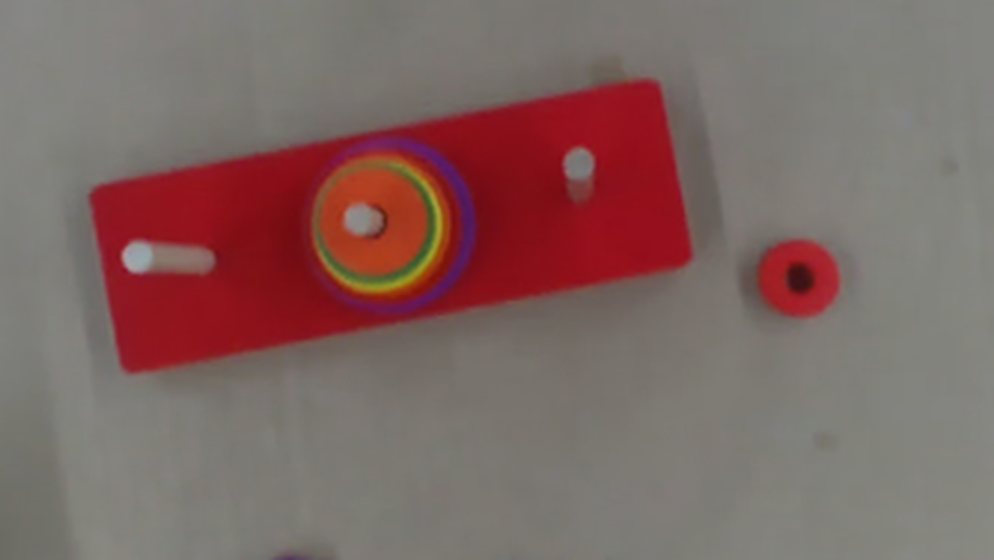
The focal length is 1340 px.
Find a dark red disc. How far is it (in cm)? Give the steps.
Pixel: (802, 278)
Edges: (760, 280), (837, 280)
Size in the image = 837 − 760 = 77 px
Actual size ≈ 2.4 cm
Distance from the camera = focal length × actual size / size in the image = 1340 × 2.4 / 77 = 41.8 cm
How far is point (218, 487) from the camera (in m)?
0.426
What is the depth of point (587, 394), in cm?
42.5
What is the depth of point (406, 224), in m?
0.371
